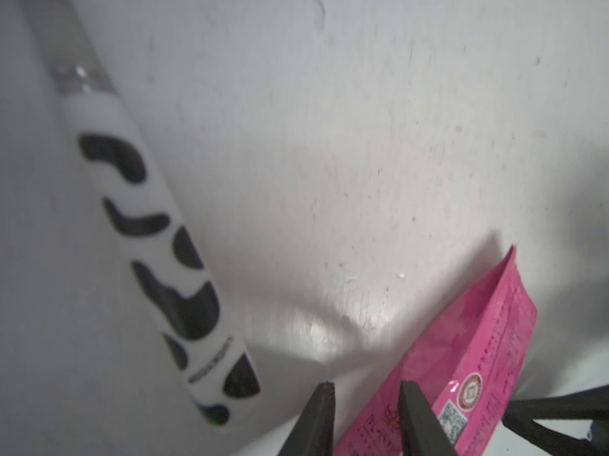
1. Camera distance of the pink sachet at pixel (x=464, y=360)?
Depth: 11.0 cm.
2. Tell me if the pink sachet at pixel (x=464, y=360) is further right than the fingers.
yep
